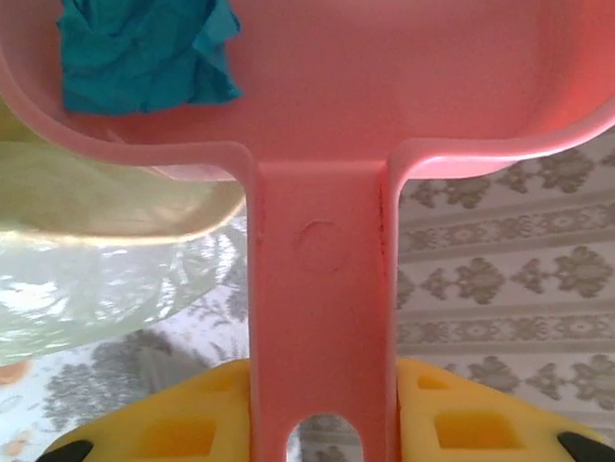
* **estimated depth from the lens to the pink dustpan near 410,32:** 4.6 inches.
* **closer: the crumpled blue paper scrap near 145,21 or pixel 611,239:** The crumpled blue paper scrap near 145,21.
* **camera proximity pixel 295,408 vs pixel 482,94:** Pixel 295,408.
